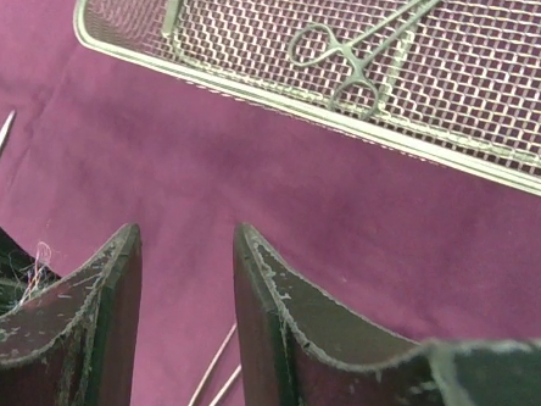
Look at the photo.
1. What's the left-right separation from the fingertips to the cloth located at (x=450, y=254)?
right 125 mm
2. remaining gripper advance to the cloth?
50 mm
